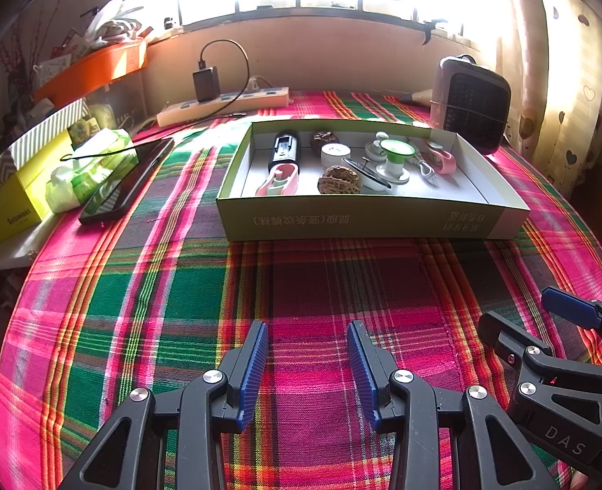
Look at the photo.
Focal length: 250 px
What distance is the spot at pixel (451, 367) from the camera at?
The spot at pixel (451, 367) sits about 11 cm away.
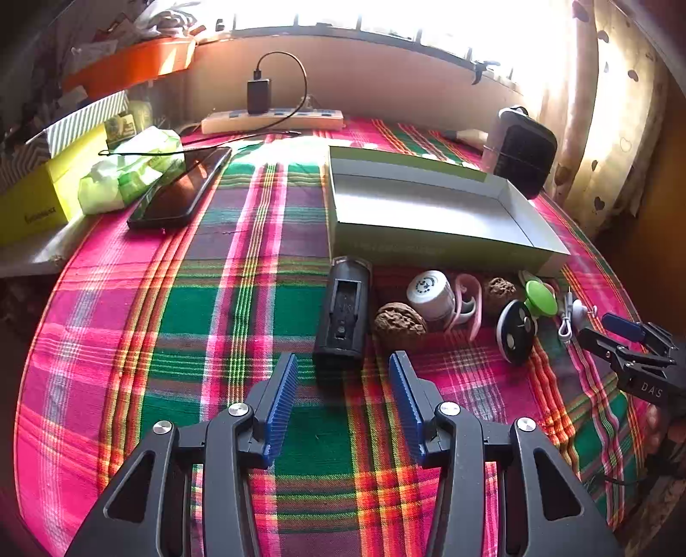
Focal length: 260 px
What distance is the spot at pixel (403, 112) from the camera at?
The spot at pixel (403, 112) sits about 51 cm away.
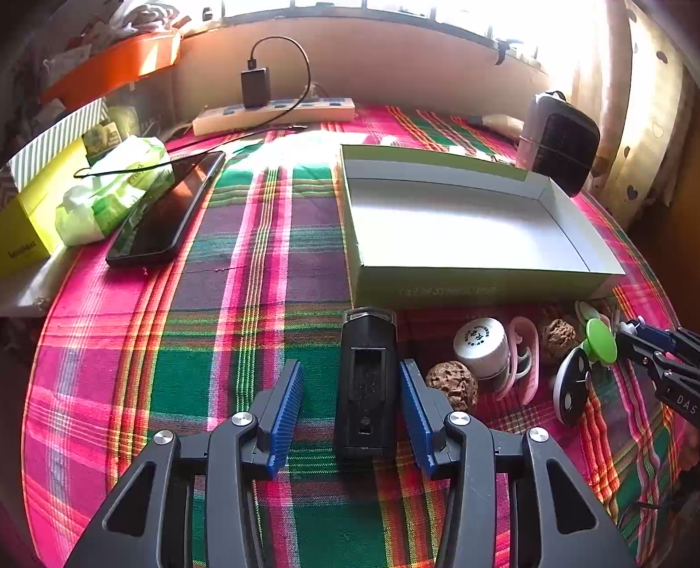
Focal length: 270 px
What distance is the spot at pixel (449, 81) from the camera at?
The spot at pixel (449, 81) sits about 44 cm away.
